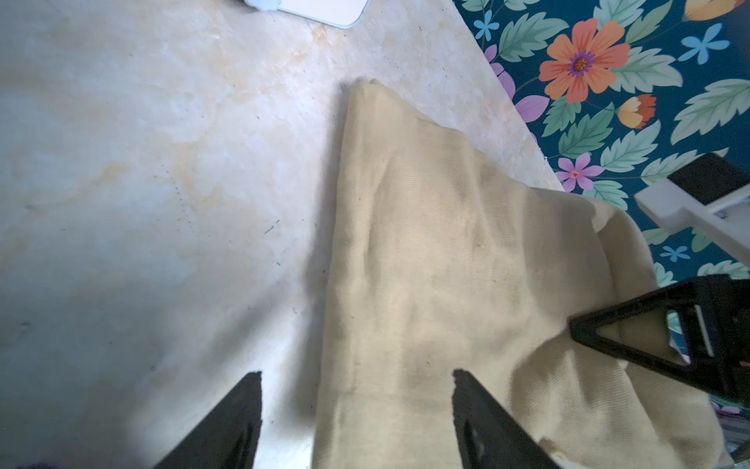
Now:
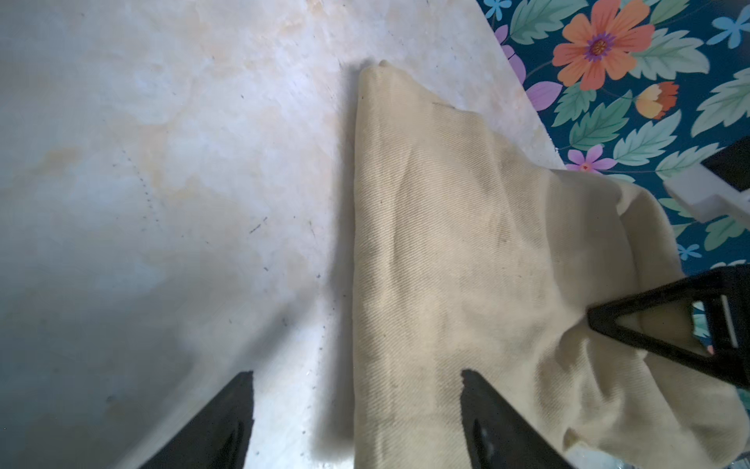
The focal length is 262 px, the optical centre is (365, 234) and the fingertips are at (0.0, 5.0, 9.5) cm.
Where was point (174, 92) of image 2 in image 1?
[202, 115]
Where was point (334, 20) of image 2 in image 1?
[336, 49]
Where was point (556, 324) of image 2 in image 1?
[533, 332]
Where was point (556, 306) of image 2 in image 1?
[532, 313]
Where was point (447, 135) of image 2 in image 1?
[428, 147]
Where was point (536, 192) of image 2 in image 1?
[512, 204]
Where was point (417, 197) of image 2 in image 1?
[394, 197]
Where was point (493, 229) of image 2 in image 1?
[468, 234]
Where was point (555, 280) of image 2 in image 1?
[530, 286]
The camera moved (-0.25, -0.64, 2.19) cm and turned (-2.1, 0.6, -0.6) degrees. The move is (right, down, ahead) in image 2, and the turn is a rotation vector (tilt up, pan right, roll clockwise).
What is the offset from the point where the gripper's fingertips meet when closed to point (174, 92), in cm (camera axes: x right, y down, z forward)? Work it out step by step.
In image 1: (202, 115)
Lens distortion: small
With the camera's turn undone = (202, 115) rotated by (2.1, -0.6, 0.6) degrees = (197, 101)
Parallax in x = 197 - 174 = 23 px
Pixels from centre = 197 - 365 = -168 px
Depth = (focal length · move right - pixels from centre · move ahead) / parallax = (262 · (-0.25) - (-168) · 2.19) / 23 = (-65.5 - (-367.92)) / 23 = 302.42 / 23 = 13.1 cm
Right of the camera ≈ -9.6 cm
Down from the camera ≈ -6.7 cm
Offset = (right, down, depth) - fingertips = (-9.6, -6.7, 13.1) - (0.0, 5.0, 9.5) = (-9.6, -11.7, 3.6) cm
Would the fingertips close on that exact spot? no
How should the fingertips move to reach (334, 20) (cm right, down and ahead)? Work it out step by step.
In image 1: (336, 49)
Lens distortion: small
With the camera's turn undone = (336, 49) rotated by (2.1, -0.6, 0.6) degrees = (334, 34)
Parallax in y = 34 - 20 = 14 px
Pixels from centre = 34 - 234 = -200 px
Depth = (focal length · move down - pixels from centre · move ahead) / parallax = (262 · (-0.64) - (-200) · 2.19) / 14 = (-167.68 - (-438)) / 14 = 270.32 / 14 = 19.3 cm
Right of the camera ≈ -2.3 cm
Down from the camera ≈ -14.8 cm
Offset = (right, down, depth) - fingertips = (-2.3, -14.8, 19.3) - (0.0, 5.0, 9.5) = (-2.3, -19.8, 9.8) cm
Would the fingertips close on that exact spot? no
